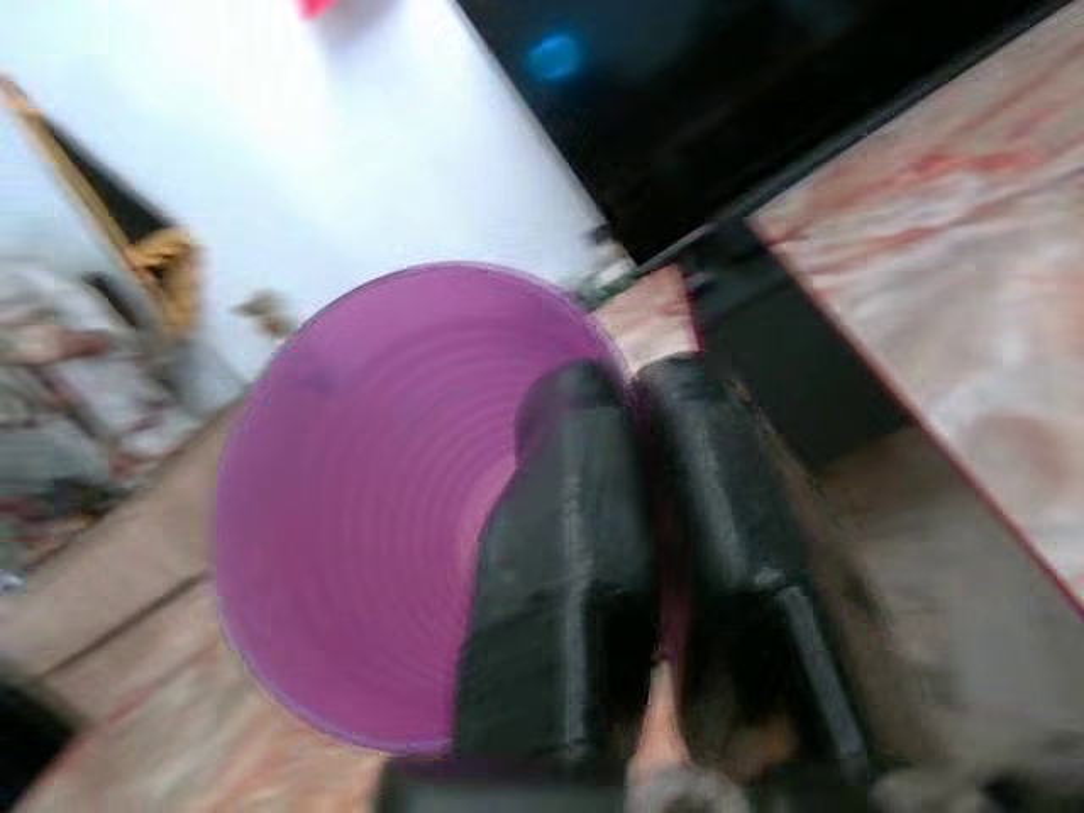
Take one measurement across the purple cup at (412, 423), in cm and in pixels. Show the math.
Actual size ≈ 7.5 cm
Edge pixels: (288, 705), (483, 266)
Size in pixels = √((483 - 288)² + (705 - 266)²) = 480 px
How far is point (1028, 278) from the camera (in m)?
0.38
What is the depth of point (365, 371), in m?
0.13
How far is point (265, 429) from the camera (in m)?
0.12
